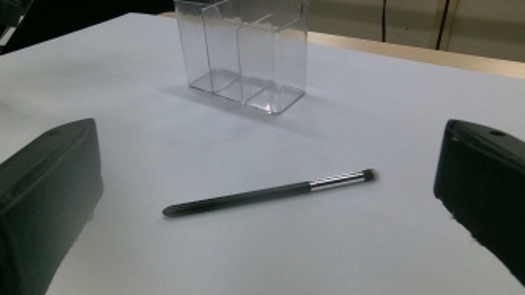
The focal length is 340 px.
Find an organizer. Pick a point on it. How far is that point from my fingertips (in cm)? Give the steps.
Where the fingertips would meet: pixel (263, 126), depth: about 11.2 cm
Organizer: pixel (242, 26), depth: about 30.7 cm
Forward = object depth - fingertip depth = 30.7 - 11.2 = 19.5 cm
Right of the fingertips: about -0.3 cm
Down from the fingertips: about -7.8 cm
Total distance = sqrt(forward^2 + right^2 + down^2) = sqrt(19.5^2 + (-0.3)^2 + (-7.8)^2) = 21.0 cm
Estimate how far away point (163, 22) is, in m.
0.64
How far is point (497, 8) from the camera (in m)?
1.20
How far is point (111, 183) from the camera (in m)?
0.27
